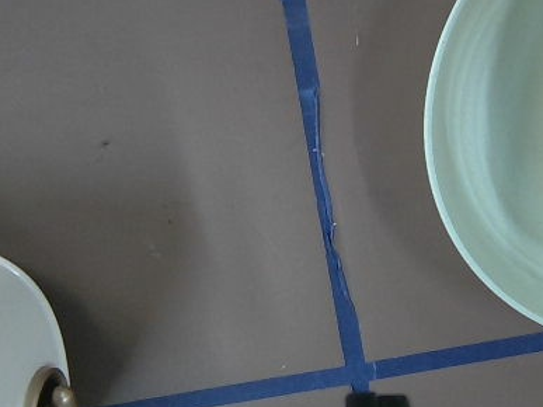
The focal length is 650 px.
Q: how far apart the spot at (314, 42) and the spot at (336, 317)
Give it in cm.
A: 12.7
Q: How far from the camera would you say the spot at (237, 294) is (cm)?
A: 30.5
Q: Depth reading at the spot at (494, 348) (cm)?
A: 30.2
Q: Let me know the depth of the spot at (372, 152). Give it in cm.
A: 28.5
